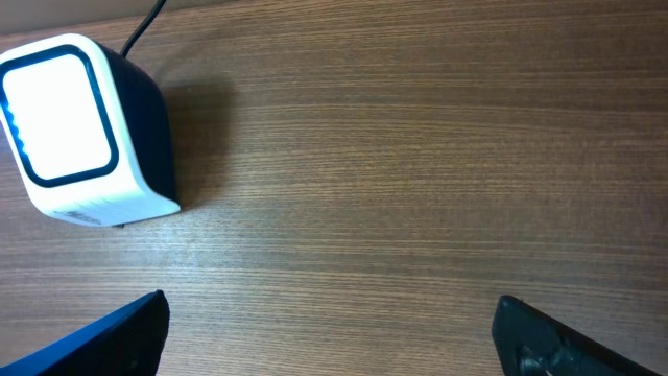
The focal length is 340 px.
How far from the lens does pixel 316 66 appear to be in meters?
0.279

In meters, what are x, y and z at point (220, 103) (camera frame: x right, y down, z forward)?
(-0.094, -0.071, 0.289)

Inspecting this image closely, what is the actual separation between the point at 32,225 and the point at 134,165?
6.53 inches

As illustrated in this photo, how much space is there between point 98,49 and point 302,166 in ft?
0.508

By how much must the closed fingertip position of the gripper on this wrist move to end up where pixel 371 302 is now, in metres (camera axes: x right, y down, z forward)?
(0.029, 0.049, 0.150)

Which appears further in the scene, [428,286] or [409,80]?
[409,80]

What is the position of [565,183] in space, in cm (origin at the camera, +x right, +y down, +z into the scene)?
(16.5, -0.3, 23.6)

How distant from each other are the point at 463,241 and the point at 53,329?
0.342m

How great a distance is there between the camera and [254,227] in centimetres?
26.8

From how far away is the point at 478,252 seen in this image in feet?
0.781

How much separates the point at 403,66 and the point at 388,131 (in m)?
0.054

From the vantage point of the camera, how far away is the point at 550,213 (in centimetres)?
23.4

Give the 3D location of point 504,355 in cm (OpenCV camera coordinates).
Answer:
(4.6, 4.5, 8.9)

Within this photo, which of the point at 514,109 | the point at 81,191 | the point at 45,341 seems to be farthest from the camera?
the point at 45,341

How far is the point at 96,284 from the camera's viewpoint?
28.3cm

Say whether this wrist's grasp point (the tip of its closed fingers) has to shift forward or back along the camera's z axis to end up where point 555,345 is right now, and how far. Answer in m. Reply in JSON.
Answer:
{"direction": "back", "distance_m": 0.026}

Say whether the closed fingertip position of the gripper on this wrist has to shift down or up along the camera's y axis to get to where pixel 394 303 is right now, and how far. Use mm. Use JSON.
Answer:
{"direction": "down", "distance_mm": 49}

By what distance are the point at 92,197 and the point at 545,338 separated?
0.863 ft

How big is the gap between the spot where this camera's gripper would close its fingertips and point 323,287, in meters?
0.162

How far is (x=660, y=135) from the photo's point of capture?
23.0cm

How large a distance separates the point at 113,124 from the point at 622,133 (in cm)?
34.6

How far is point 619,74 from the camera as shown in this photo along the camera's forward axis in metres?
0.240

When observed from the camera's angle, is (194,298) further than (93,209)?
Yes

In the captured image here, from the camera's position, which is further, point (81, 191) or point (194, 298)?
point (194, 298)

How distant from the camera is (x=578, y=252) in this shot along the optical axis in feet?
0.748

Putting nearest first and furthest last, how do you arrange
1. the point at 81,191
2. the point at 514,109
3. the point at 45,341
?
the point at 81,191 < the point at 514,109 < the point at 45,341

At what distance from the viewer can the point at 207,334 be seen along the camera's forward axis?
261mm
